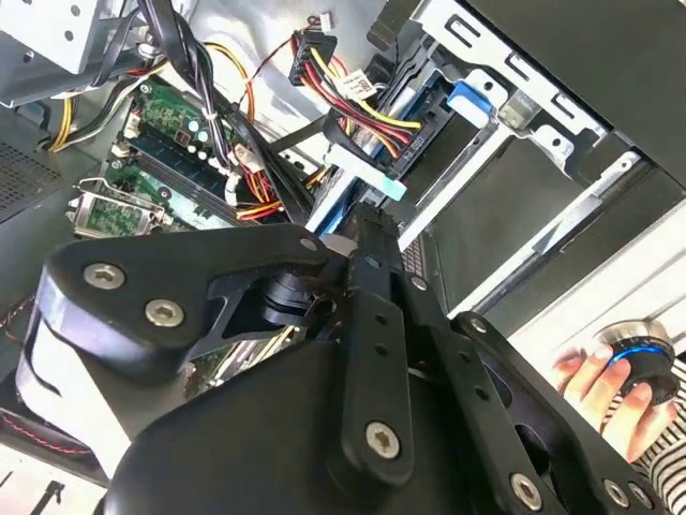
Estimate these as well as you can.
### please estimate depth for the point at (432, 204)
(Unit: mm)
Roughly 189 mm

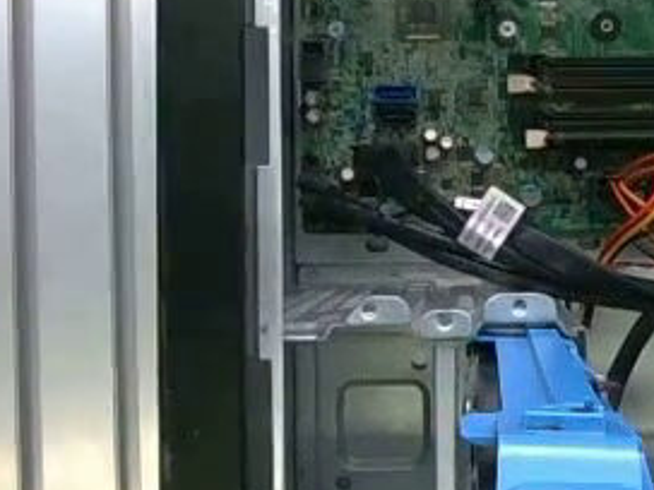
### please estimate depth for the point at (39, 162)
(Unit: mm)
Roughly 411 mm

